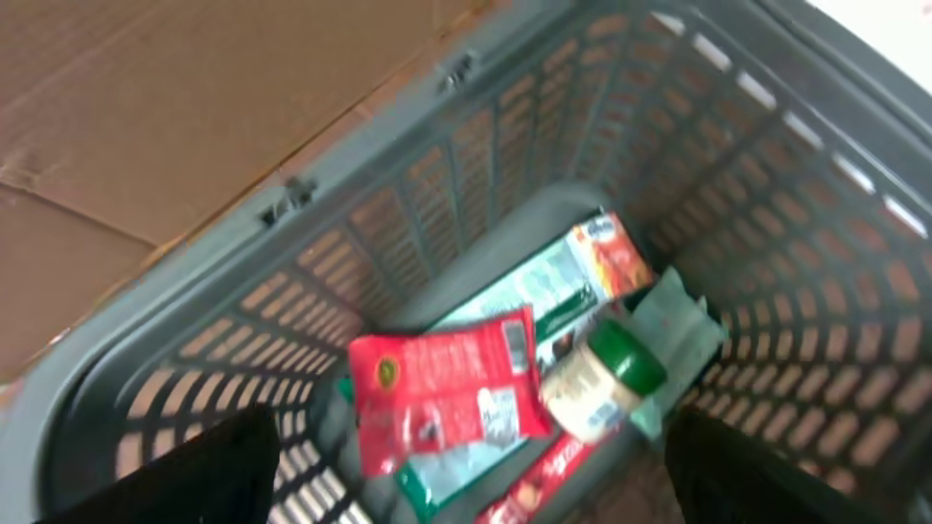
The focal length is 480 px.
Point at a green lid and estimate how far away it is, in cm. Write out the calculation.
Pixel: (619, 350)
Endpoints: (596, 327), (657, 388)
Apparent size = √((657 - 596)² + (388 - 327)²) = 86 px
True size ≈ 6.4 cm
Distance = focal length · true size / apparent size = 480 · 6.4 / 86 = 35.7 cm
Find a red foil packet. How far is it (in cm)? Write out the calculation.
Pixel: (444, 384)
Endpoints: (356, 408), (538, 375)
Apparent size = √((538 - 356)² + (408 - 375)²) = 185 px
True size ≈ 15.9 cm
Distance = focal length · true size / apparent size = 480 · 15.9 / 185 = 41.3 cm
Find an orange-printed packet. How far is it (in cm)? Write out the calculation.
Pixel: (600, 242)
Endpoints: (586, 222), (630, 292)
Apparent size = √((630 - 586)² + (292 - 222)²) = 83 px
True size ≈ 7.5 cm
Distance = focal length · true size / apparent size = 480 · 7.5 / 83 = 43.4 cm
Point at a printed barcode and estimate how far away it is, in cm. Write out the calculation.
Pixel: (513, 328)
Endpoints: (512, 322), (523, 372)
Apparent size = √((523 - 512)² + (372 - 322)²) = 51 px
True size ≈ 4.4 cm
Distance = focal length · true size / apparent size = 480 · 4.4 / 51 = 41.4 cm
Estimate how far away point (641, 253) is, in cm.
44.8
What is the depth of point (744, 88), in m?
0.282
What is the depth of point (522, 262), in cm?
45.9
